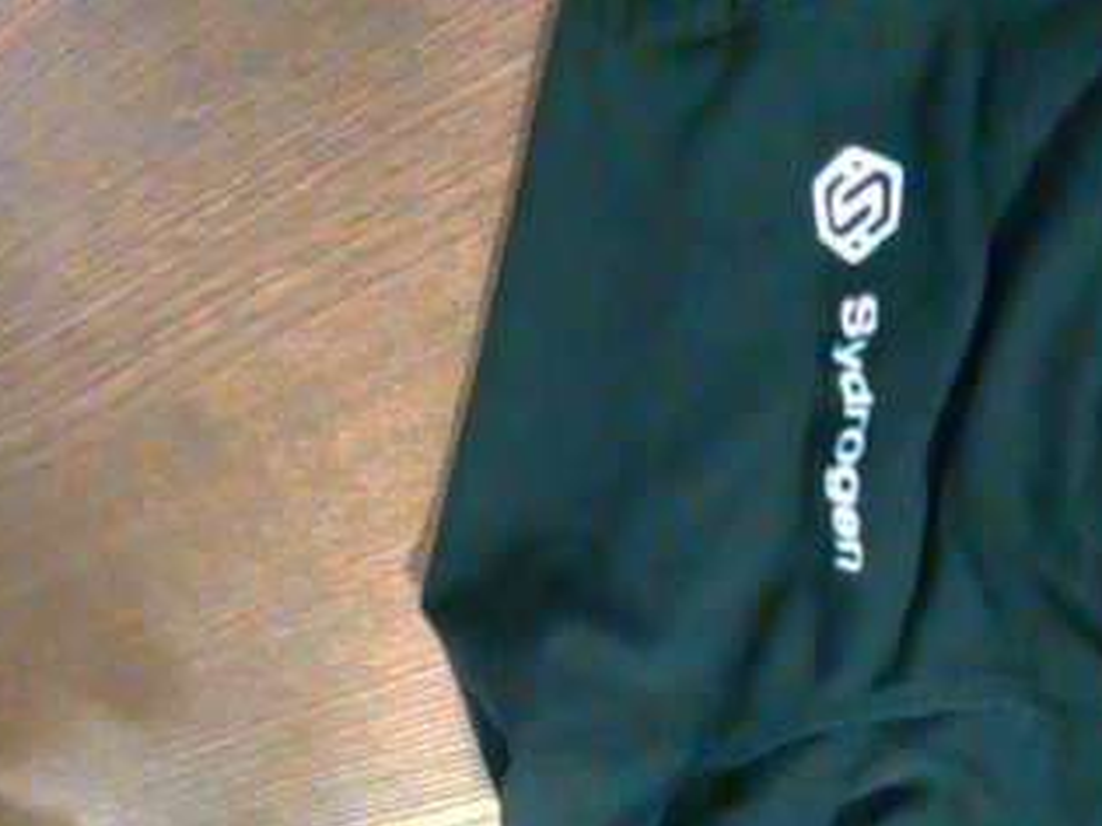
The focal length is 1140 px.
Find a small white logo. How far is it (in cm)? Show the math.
Pixel: (858, 183)
Edges: (820, 239), (894, 165)
Span in pixels = sqrt((894 - 820)^2 + (239 - 165)^2) = 105 px
Actual span ≈ 2.2 cm
Distance from the camera = focal length * actual span / span in pixels = 1140 * 2.2 / 105 = 23.9 cm
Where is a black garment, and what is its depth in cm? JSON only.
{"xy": [984, 474], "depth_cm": 23.8}
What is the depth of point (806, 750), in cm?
28.1
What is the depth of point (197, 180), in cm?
30.6
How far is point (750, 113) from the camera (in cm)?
25.2
